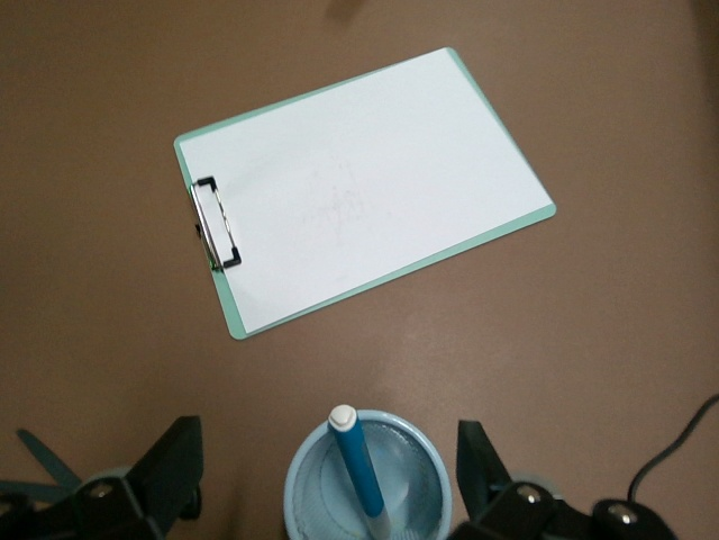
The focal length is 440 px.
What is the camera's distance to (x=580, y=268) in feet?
1.237

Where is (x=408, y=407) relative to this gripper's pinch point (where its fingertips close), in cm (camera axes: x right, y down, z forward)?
(4.7, 4.6, 17.5)

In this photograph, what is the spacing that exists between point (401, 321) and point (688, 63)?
417mm

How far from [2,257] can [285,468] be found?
321 millimetres

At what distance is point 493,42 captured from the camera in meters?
0.472

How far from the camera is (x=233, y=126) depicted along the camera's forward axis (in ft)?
1.429

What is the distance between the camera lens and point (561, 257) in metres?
0.381

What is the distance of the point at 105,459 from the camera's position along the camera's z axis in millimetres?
329

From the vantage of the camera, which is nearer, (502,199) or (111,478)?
(111,478)

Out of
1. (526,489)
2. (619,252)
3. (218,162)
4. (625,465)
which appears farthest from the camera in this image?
(218,162)

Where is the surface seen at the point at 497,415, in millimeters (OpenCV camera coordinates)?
(104, 111, 335)

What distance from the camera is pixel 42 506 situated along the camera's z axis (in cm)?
31.7

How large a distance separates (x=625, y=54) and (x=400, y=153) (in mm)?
276

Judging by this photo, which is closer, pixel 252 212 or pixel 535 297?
pixel 535 297

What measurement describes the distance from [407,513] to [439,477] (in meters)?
0.086

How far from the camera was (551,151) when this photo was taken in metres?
0.421

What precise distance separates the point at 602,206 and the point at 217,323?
36.0 centimetres

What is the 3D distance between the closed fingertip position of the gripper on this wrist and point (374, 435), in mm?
155

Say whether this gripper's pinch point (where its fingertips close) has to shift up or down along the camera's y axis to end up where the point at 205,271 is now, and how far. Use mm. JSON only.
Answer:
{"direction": "up", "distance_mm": 60}

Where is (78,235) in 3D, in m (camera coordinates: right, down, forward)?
(-0.263, -0.034, 0.398)

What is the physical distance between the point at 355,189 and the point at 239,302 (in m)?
0.147

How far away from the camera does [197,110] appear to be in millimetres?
447

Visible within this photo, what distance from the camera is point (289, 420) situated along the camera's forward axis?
33.7 cm

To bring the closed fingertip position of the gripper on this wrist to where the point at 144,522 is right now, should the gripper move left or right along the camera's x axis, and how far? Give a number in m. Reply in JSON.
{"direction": "left", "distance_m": 0.035}

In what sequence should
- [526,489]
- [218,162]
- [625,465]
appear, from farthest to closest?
[218,162], [625,465], [526,489]

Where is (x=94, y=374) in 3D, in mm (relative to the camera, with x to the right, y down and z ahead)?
(-219, 83, 353)
